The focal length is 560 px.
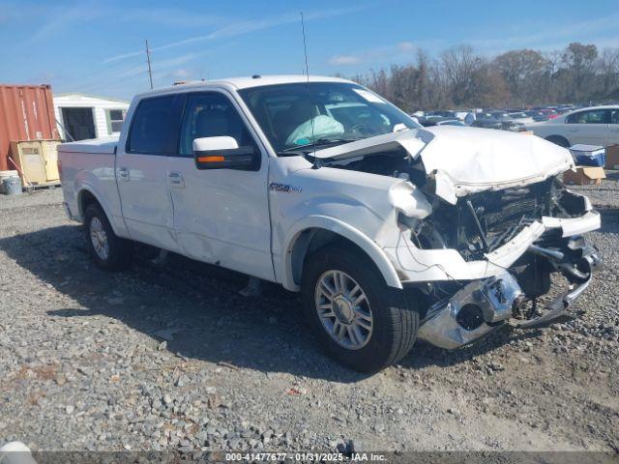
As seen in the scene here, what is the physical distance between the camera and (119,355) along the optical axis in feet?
14.0

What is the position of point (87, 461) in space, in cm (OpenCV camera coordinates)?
(-120, 124, 304)

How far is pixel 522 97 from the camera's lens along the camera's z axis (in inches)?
2395

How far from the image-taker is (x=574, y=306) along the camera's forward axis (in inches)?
184

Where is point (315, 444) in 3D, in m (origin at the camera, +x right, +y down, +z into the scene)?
(0.03, 1.17, 3.11)

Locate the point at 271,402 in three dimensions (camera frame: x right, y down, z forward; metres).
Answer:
(-0.24, 1.08, 3.54)

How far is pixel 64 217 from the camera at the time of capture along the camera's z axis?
10469 millimetres

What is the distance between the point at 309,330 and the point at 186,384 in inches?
45.0

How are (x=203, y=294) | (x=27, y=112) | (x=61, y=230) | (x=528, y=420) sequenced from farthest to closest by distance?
(x=27, y=112)
(x=61, y=230)
(x=203, y=294)
(x=528, y=420)

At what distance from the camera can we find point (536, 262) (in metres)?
3.98

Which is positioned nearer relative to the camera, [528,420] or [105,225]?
[528,420]

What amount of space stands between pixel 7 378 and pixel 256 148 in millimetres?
2421

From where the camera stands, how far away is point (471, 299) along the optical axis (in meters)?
3.47

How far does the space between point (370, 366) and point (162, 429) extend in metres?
1.36

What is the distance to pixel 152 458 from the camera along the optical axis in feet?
9.99

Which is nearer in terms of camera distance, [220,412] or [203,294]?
[220,412]

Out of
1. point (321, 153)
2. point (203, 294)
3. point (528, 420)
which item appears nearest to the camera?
point (528, 420)

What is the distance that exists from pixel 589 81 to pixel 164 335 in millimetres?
61201

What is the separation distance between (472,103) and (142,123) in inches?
2074

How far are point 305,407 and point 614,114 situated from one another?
13.5 m

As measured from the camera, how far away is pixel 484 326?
3.58 meters

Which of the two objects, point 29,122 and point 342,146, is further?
point 29,122

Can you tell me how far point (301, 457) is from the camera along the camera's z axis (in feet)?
9.82
